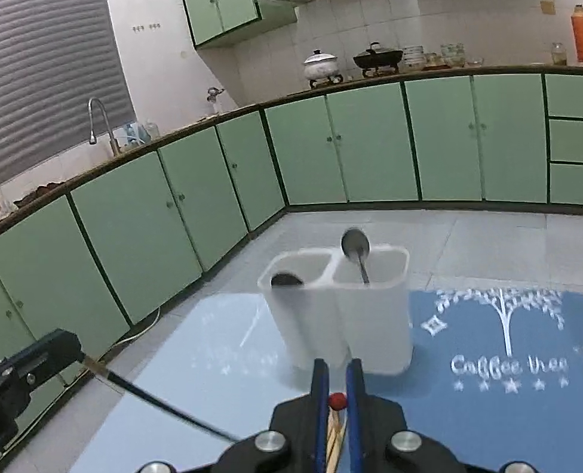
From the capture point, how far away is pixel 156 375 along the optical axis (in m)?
0.473

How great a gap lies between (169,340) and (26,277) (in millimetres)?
1062

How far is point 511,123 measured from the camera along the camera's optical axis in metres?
1.512

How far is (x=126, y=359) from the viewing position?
1441 millimetres

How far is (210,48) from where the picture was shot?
2.584 meters

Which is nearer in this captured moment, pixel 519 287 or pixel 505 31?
pixel 519 287

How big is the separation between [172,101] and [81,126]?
715 millimetres

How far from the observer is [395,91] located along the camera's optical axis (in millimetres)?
1779

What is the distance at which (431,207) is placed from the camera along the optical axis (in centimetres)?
198.1

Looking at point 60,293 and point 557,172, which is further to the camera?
point 557,172

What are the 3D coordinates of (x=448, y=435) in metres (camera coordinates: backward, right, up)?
(-0.272, 0.139, -0.177)

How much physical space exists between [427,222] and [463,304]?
4.957 ft

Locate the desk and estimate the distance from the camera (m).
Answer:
[514, 427], 0.252 m

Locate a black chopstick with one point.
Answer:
(161,408)

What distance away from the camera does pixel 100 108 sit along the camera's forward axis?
177.7cm

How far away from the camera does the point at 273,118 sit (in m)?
2.268

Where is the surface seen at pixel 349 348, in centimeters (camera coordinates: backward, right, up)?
(-38.3, 6.3, -12.2)

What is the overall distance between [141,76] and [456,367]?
2462mm

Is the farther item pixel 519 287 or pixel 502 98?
pixel 502 98
